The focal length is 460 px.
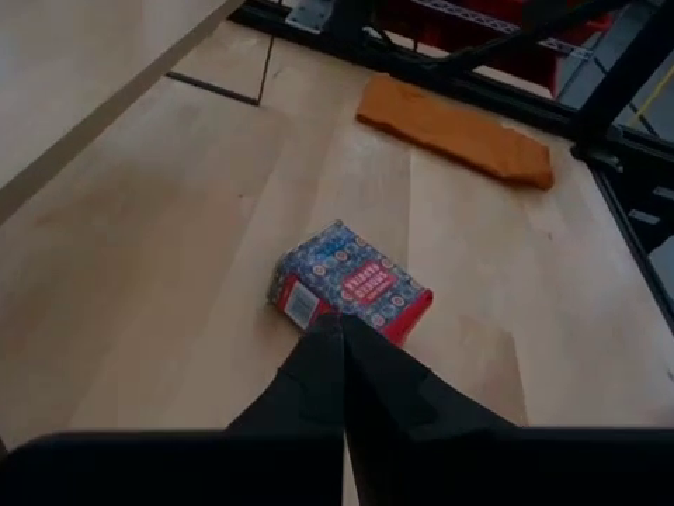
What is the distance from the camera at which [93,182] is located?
324mm

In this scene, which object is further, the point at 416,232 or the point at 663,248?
the point at 663,248

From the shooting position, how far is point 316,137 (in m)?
0.46

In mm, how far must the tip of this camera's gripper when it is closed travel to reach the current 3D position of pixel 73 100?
124

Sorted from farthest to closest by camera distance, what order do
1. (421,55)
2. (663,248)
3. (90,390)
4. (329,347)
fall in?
(663,248), (421,55), (90,390), (329,347)

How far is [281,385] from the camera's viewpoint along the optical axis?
0.07 meters

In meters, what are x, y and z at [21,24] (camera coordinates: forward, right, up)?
(0.173, -0.127, 0.092)

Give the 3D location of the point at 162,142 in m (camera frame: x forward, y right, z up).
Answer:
(0.381, -0.151, 0.095)

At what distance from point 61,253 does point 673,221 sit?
0.81 meters

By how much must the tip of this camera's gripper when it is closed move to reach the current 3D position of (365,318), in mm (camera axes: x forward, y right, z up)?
(147, 14, -16)

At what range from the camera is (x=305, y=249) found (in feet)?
0.92

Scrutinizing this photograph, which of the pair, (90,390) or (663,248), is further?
(663,248)

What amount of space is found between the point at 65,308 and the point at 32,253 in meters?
0.05

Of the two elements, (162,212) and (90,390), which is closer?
(90,390)

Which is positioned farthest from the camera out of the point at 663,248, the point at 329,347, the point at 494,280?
the point at 663,248

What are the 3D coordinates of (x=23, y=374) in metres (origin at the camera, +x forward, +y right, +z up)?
(0.216, -0.159, -0.062)

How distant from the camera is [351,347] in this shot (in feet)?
0.28

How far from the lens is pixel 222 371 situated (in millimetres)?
253

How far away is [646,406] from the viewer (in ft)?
1.13

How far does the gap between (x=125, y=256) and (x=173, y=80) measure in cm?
24.8

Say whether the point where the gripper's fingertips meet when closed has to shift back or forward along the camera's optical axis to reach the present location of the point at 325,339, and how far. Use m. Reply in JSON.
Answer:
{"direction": "back", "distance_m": 0.021}

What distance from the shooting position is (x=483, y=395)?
0.991ft

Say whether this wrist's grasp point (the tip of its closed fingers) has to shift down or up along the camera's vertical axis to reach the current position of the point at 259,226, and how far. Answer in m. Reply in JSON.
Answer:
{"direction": "up", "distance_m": 0.040}

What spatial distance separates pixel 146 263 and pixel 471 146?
390 mm

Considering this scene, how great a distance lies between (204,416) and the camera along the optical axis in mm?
233

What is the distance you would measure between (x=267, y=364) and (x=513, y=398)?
16.5 centimetres

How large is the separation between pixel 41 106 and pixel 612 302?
449 millimetres
